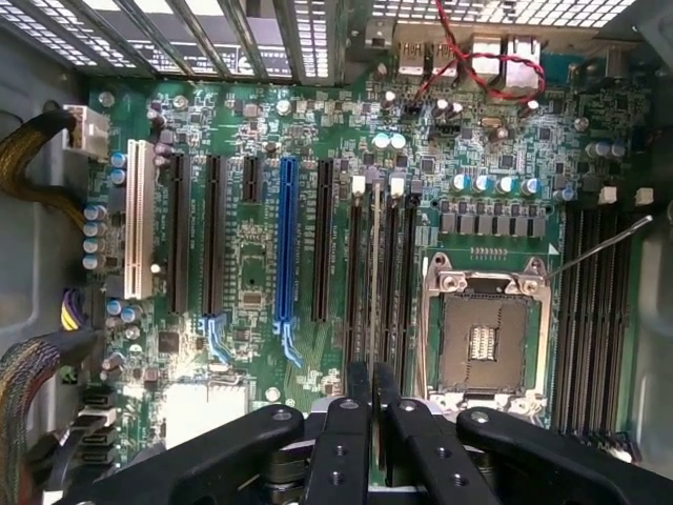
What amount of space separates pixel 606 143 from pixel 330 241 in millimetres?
163

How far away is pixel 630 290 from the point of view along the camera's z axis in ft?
0.794

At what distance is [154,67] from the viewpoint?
0.724ft

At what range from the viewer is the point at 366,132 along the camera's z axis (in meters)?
0.234

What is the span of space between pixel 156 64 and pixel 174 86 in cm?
1.4

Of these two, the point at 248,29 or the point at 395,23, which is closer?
the point at 248,29

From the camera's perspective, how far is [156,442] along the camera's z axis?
9.46 inches

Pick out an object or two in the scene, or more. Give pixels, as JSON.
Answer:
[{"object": "ram", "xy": [376, 284]}]

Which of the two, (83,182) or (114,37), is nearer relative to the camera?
(114,37)

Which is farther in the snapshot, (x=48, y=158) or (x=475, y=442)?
(x=48, y=158)

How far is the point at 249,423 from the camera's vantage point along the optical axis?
98 millimetres

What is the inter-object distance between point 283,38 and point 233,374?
0.582 ft

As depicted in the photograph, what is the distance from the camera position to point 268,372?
0.240 metres

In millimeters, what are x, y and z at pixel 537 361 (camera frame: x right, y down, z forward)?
(119, 61, 242)

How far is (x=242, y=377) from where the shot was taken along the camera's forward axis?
0.786ft

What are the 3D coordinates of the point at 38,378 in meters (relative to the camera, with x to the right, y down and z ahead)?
(-0.119, 0.049, 0.164)

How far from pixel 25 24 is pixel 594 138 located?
0.292 m

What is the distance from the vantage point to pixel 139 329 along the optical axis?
237 millimetres
